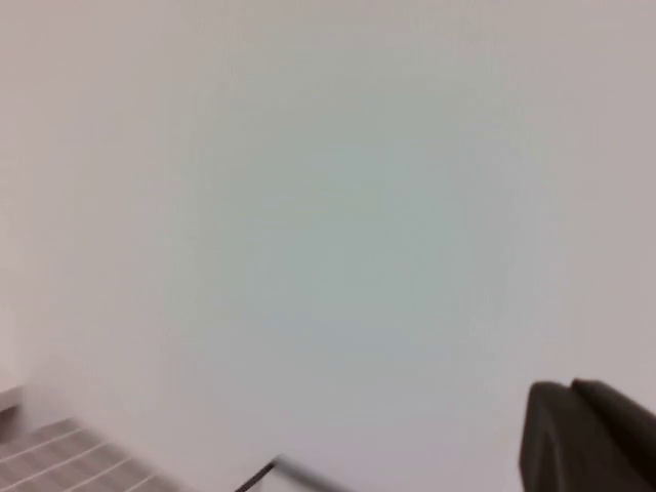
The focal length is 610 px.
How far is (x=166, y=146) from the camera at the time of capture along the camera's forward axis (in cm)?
63.4

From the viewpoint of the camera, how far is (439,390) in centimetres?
53.4

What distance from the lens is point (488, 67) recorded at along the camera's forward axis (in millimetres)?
449

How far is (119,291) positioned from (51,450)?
0.226 metres

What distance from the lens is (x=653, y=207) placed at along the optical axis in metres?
0.414

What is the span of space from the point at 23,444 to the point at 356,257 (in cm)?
51.2

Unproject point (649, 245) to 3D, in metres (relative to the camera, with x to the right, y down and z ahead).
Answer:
(0.223, -0.005, 0.421)

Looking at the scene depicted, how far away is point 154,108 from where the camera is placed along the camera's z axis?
63.1 cm

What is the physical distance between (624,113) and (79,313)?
25.17 inches

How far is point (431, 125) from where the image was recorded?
1.577 ft

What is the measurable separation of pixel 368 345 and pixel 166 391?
28.4 centimetres

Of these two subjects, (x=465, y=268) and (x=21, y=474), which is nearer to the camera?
(x=465, y=268)

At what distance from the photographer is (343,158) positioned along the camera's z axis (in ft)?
1.731

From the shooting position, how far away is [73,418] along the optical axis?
837mm

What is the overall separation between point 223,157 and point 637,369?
0.396 meters

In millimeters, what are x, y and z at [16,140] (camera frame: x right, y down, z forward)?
(-369, -137, 761)

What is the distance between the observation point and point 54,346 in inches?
32.18

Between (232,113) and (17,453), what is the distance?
1.633 feet

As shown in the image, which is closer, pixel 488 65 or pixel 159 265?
pixel 488 65

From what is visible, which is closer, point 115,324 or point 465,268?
point 465,268

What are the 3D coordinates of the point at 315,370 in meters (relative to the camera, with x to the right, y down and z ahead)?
(-0.004, 0.115, 0.600)
